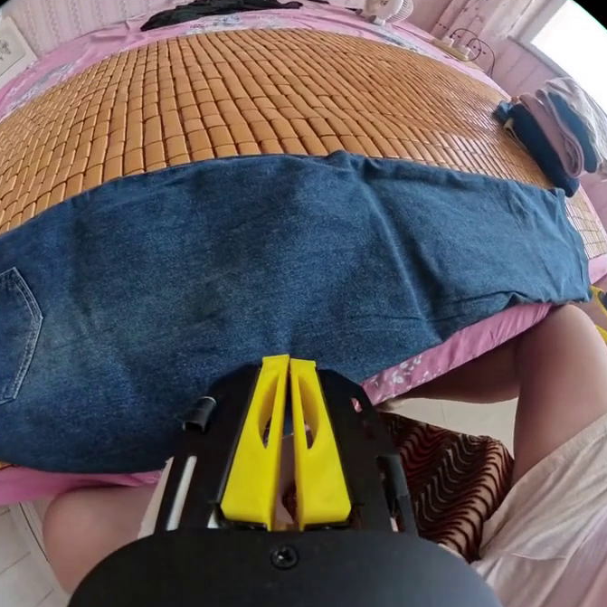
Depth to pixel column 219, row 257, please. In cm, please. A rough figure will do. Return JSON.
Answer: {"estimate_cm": 18}
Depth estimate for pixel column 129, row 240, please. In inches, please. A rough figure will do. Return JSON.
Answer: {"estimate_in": 7}
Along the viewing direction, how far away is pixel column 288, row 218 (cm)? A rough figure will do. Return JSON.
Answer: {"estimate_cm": 20}
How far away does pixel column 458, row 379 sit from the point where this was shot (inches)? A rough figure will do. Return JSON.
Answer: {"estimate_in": 19}
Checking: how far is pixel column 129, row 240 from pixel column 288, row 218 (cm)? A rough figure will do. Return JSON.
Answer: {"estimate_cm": 13}
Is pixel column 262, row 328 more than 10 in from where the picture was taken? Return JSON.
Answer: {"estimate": false}
